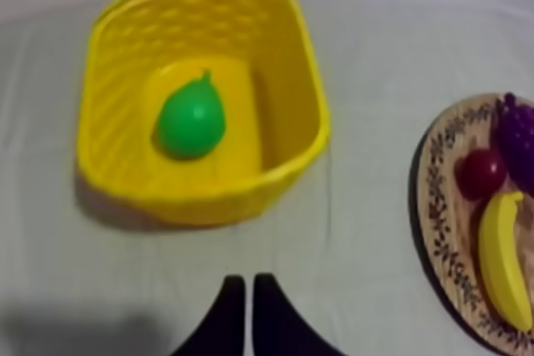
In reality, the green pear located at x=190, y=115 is 6.4 centimeters wide.
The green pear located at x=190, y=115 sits 36.2 centimeters from the camera.
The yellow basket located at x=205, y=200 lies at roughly 27.6 centimeters from the camera.
